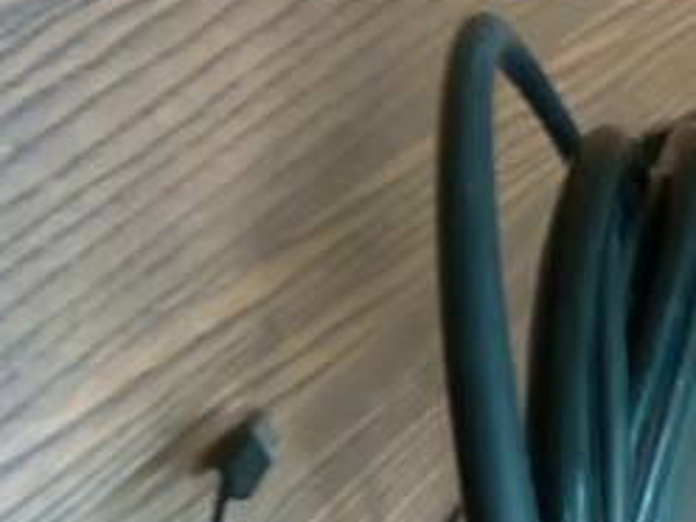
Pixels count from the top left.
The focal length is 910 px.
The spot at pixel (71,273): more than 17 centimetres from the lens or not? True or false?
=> true
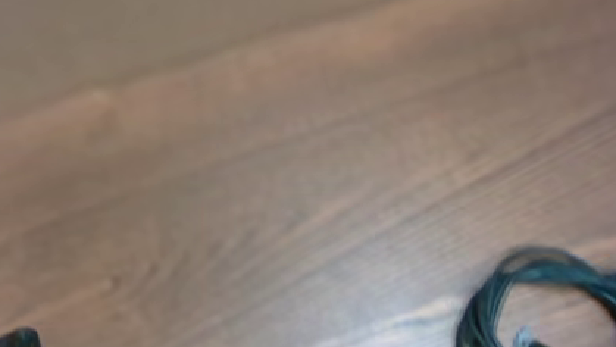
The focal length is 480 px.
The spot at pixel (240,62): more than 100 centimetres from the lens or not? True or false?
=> false
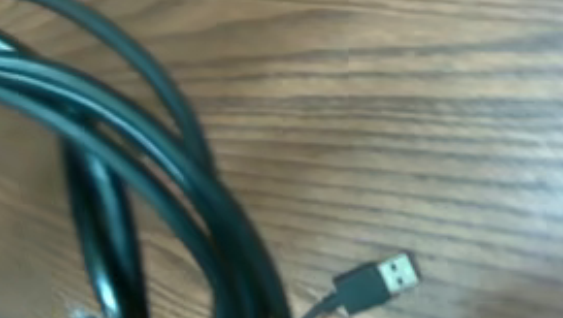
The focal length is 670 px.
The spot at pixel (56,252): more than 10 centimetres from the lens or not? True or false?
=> true
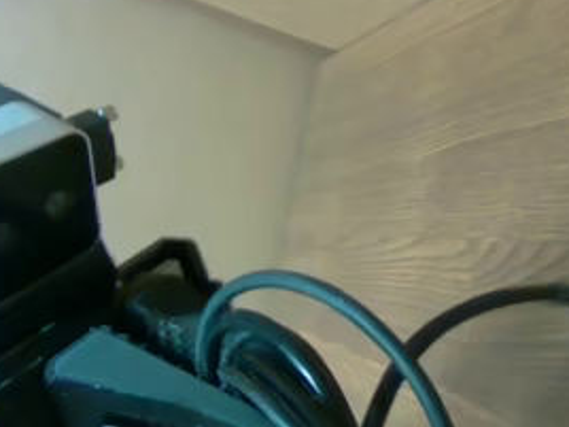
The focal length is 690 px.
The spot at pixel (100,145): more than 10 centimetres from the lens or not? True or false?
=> true
